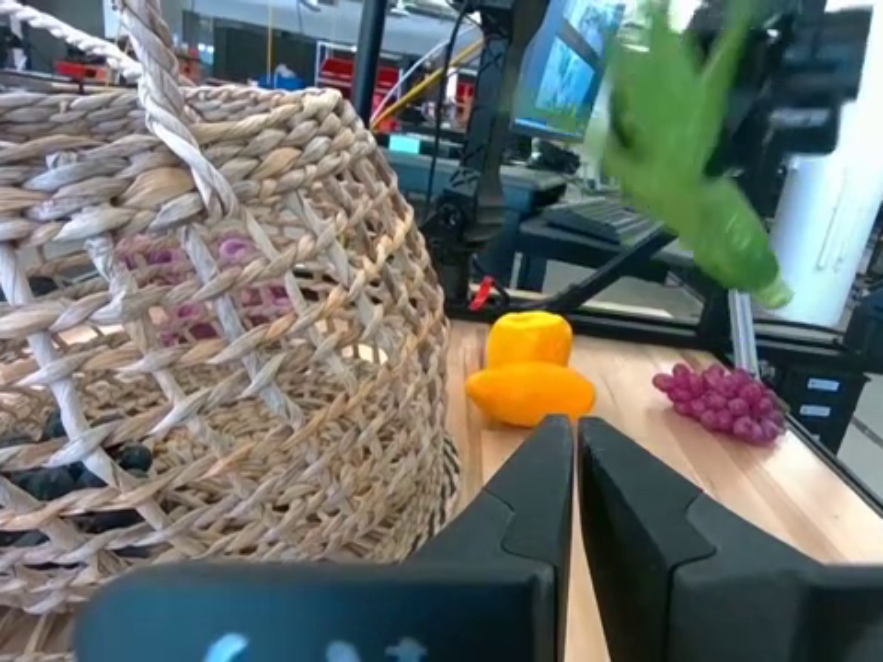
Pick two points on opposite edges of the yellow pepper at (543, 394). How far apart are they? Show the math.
True span ≈ 9.2 cm
Opposite edges: (468, 394), (595, 394)
Apparent span = 595 - 468 = 127 px
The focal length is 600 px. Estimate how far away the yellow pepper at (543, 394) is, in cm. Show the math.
Distance = focal length × true span / apparent span = 600 × 9.2 / 127 = 43.5 cm
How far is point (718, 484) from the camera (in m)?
0.400
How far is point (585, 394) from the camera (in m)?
0.434
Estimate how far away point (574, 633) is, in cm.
27.3
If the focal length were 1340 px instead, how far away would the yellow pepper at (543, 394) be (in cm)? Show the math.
Distance = focal length × true span / apparent span = 1340 × 9.2 / 127 = 97.1 cm
